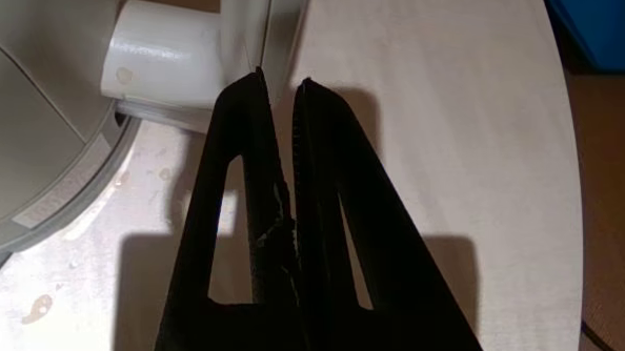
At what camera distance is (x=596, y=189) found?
569mm

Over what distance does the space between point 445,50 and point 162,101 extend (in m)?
0.109

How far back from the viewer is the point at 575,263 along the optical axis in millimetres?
219

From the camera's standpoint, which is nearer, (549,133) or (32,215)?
(32,215)

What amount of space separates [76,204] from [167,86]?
70mm

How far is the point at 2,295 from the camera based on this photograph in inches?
8.09

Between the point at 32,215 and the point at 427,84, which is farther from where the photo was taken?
the point at 427,84

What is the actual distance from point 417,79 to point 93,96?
0.113m

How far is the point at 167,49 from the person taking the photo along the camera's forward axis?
151 millimetres

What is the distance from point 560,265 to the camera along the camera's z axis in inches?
8.61

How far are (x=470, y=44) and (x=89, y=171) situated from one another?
0.131 meters

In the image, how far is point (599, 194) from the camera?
0.570 meters

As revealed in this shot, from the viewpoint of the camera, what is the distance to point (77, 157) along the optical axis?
0.571ft

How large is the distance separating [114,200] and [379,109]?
91mm

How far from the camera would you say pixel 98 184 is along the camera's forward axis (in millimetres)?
208

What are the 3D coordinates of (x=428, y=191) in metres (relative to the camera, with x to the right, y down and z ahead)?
(0.036, 0.005, 0.220)

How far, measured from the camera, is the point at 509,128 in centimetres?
22.5

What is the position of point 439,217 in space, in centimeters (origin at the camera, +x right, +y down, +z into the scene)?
(3.9, 1.3, 21.9)

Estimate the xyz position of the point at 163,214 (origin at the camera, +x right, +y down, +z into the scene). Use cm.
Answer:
(-4.8, 1.3, 21.5)

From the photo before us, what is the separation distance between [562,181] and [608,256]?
1.235 feet
